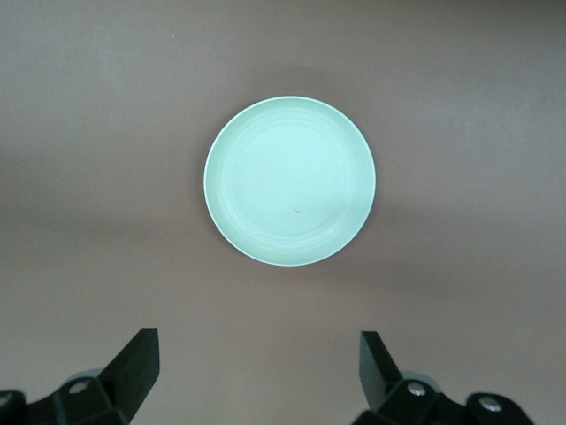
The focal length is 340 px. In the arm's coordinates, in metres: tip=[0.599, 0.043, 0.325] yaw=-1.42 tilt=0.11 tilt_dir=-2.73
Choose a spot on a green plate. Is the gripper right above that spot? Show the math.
Green plate: pixel (289, 170)
Where the gripper would land: (268, 207)
Error right in the picture ≈ 0.030 m
Error up in the picture ≈ 0.050 m
Picture right, in the arm's axes = (cos(yaw), sin(yaw)) = (cos(-1.42), sin(-1.42)) = (0.150, -0.989)
Picture up, in the arm's axes = (-sin(yaw), cos(yaw)) = (0.989, 0.150)
Move = error right · picture right + error up · picture up = 0.030 · (0.150, -0.989) + 0.050 · (0.989, 0.150) = (0.054, -0.022) m
Target = tip + move = (0.599, 0.043) + (0.054, -0.022) = (0.653, 0.021) m
Length of the move = √(0.054² + (-0.022)²) = 0.058 m
Lined up (within 0.02 m)? 0.058 ≥ 0.02, so no
